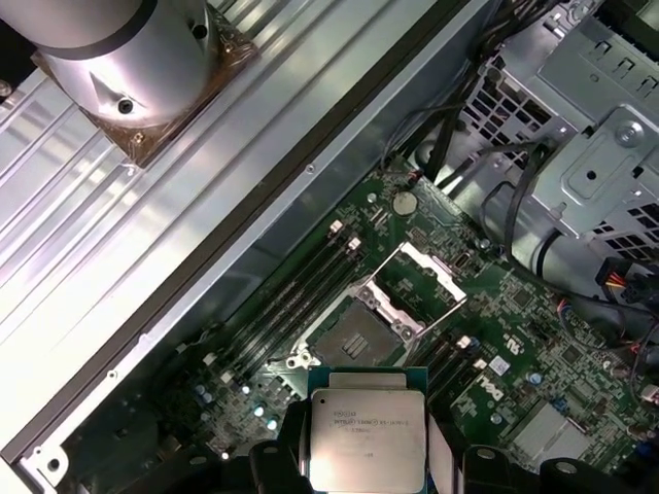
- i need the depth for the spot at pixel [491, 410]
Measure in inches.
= 12.8
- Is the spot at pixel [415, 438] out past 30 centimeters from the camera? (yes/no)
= no
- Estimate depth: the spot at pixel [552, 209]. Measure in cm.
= 25.7
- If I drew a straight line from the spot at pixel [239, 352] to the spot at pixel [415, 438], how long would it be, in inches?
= 8.7
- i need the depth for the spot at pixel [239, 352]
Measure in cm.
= 33.8
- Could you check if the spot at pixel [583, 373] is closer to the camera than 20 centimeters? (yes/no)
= no
